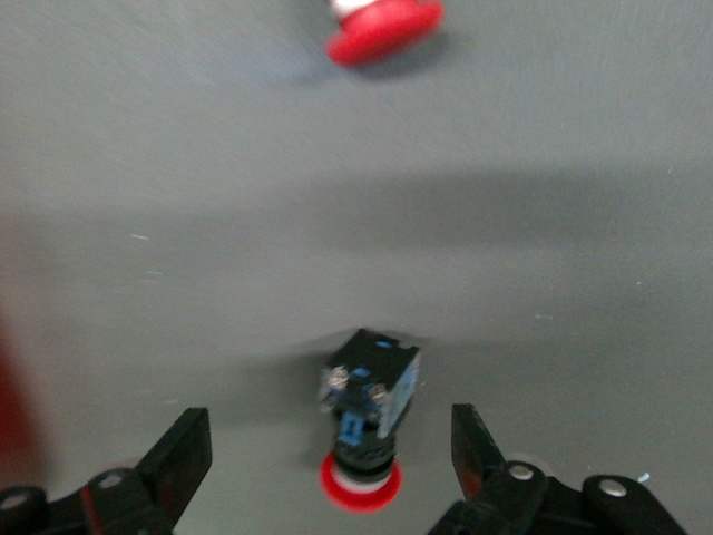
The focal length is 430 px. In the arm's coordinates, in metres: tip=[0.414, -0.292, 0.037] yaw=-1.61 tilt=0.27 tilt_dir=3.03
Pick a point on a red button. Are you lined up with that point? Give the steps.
Red button: at (370, 391)
Going straight down, the gripper lands at: (335, 414)
Gap right in the image ≈ 0.014 m
Gap up in the image ≈ 0.016 m
Image right, in the arm's axes = (cos(yaw), sin(yaw)) = (cos(-1.61), sin(-1.61)) = (-0.039, -0.999)
Image up, in the arm's axes = (-sin(yaw), cos(yaw)) = (0.999, -0.039)
Move = gap right × image right + gap up × image up = 0.014 × (-0.039, -0.999) + 0.016 × (0.999, -0.039) = (0.015, -0.015) m
Goal = tip + move = (0.414, -0.292) + (0.015, -0.015) = (0.429, -0.307) m
Distance to move = √(0.015² + (-0.015)²) = 0.021 m
Lined up (within 0.02 m)? 0.021 ≥ 0.02, so no
